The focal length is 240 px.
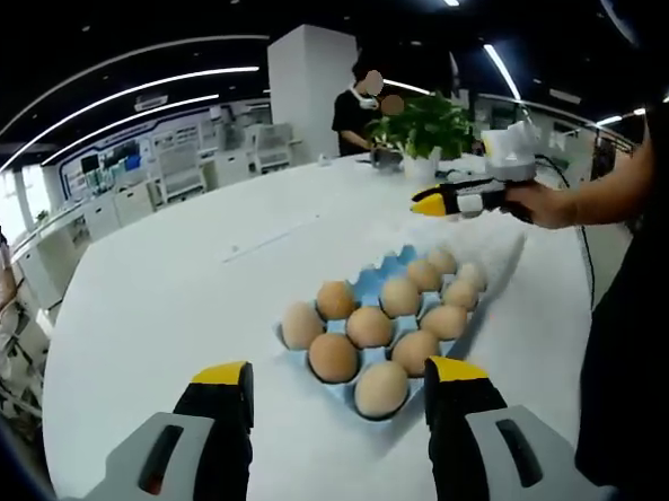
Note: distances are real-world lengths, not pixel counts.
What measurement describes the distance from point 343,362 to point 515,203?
28.9 centimetres

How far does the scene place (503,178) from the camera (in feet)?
0.774

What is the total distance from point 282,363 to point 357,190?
0.582m

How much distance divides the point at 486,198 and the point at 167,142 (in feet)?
24.809

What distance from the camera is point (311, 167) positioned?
3.488 ft

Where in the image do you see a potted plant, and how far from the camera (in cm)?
(423,117), 67.4 cm

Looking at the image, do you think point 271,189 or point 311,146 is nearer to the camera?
point 271,189

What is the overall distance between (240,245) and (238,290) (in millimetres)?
145

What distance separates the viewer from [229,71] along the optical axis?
3.719 meters

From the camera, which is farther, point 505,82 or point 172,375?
point 505,82

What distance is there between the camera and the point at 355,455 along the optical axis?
0.139 m

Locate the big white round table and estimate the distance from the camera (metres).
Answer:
(192,281), 0.353 metres

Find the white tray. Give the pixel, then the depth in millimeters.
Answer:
[494,243], 404 millimeters

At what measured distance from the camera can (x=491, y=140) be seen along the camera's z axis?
0.230 meters

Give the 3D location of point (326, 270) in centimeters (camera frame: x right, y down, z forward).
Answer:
(-1.2, 3.0, 36.6)

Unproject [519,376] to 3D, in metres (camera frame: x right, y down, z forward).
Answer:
(0.196, 0.133, 0.169)

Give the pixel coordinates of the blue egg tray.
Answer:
(369, 279)

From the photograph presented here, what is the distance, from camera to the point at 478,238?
16.54 inches

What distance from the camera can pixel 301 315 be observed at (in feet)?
0.720

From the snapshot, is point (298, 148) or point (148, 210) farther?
point (298, 148)

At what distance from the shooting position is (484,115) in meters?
4.855
